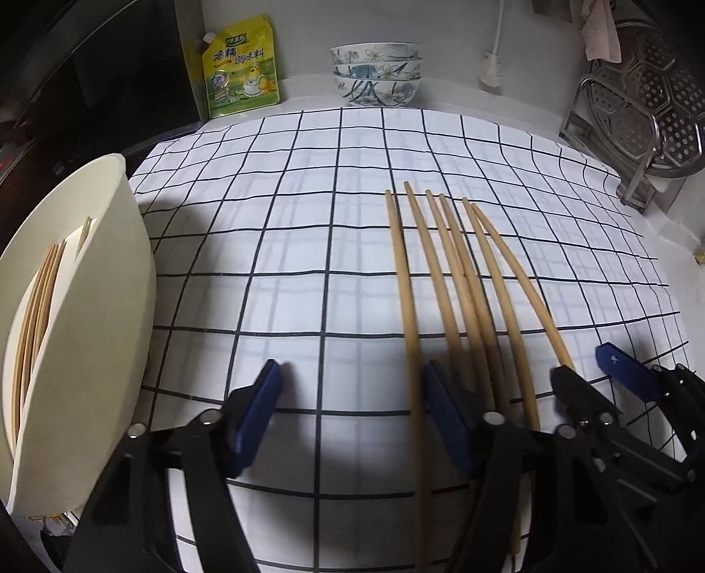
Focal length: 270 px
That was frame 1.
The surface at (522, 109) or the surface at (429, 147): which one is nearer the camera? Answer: the surface at (429, 147)
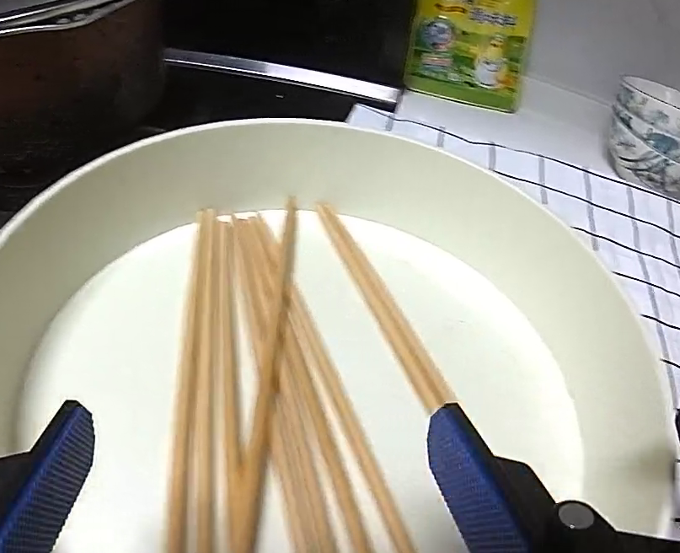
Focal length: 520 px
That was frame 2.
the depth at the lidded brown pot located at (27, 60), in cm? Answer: about 20.8 cm
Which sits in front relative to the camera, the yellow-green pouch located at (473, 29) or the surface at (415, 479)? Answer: the surface at (415, 479)
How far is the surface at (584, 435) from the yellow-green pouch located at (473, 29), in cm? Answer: about 43.1 cm
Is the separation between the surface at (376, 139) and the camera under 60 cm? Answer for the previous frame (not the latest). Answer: yes
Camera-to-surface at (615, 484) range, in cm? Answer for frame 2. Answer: about 18.5 cm
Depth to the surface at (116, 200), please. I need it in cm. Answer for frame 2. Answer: about 24.3 cm
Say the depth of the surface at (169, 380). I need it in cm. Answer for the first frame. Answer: about 11.8 cm
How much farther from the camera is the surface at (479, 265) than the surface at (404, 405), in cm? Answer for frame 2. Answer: about 6.5 cm
